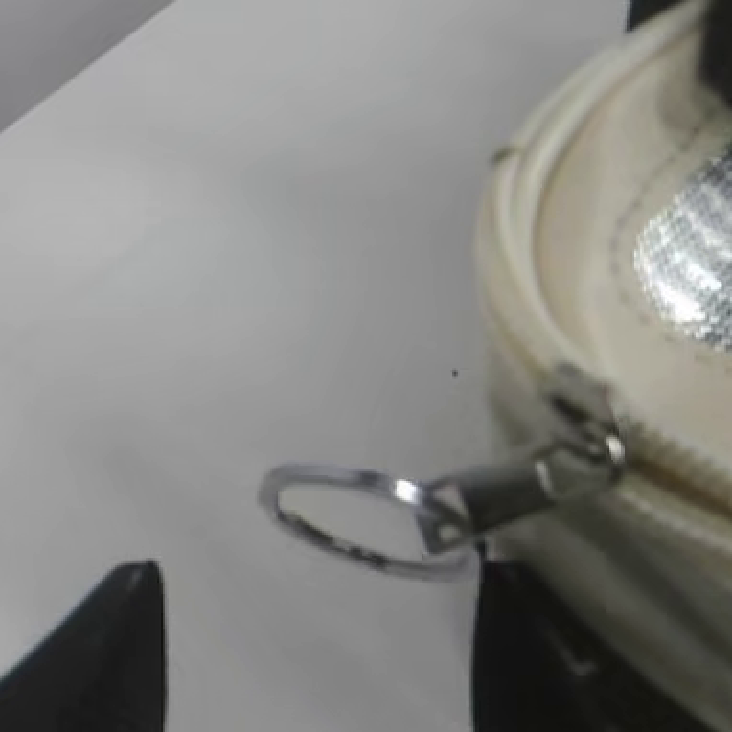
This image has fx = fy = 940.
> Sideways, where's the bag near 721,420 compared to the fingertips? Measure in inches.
right by 1.6 in
